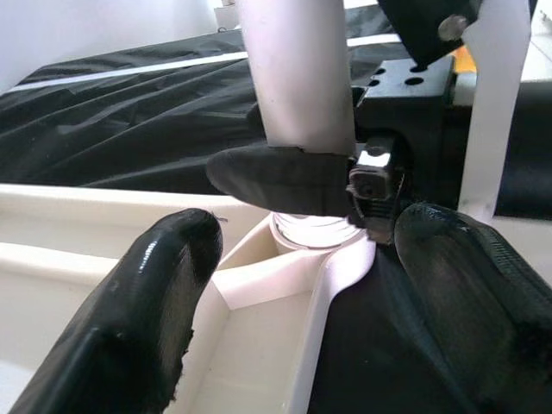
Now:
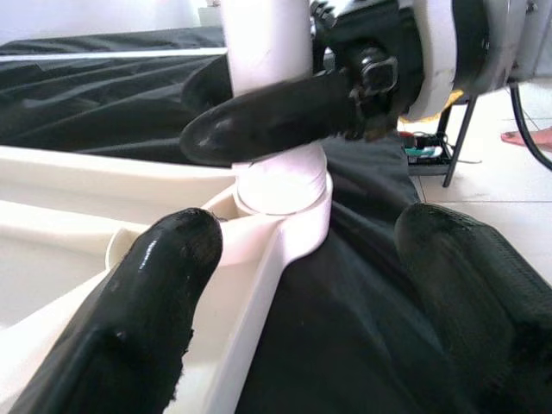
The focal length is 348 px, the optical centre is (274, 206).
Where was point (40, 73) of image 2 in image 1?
[71, 97]
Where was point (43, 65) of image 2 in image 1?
[73, 88]
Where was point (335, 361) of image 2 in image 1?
[400, 404]
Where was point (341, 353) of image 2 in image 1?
[406, 393]
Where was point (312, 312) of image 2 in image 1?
[369, 346]
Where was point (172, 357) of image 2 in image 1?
on the gripper
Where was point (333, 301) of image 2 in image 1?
[391, 332]
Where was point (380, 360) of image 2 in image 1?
[452, 402]
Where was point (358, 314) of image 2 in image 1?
[420, 346]
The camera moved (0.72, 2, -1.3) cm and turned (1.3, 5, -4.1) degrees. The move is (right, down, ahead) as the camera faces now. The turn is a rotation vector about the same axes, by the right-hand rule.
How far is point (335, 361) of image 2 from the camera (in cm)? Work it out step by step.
Same point in image 1: (400, 404)
Lens distortion: small
Without the rotation = (400, 404) rotated by (-1.3, -5, 4.1) degrees = (354, 417)
Shift in y = 417 - 361 = 56 px
Pixels from centre = 417 - 206 = 211 px
Depth = (focal length · move down - pixels from centre · move ahead) / shift = (348 · 2 - 211 · (-1.3)) / 56 = (696 - (-274.3)) / 56 = 970.3 / 56 = 17.3 cm
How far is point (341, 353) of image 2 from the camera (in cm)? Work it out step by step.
Same point in image 1: (406, 393)
Lens distortion: small
Without the rotation = (406, 393) rotated by (-1.3, -5, 4.1) degrees = (360, 406)
Shift in y = 406 - 353 = 53 px
Pixels from centre = 406 - 206 = 200 px
Depth = (focal length · move down - pixels from centre · move ahead) / shift = (348 · 2 - 200 · (-1.3)) / 53 = (696 - (-260)) / 53 = 956 / 53 = 18.0 cm
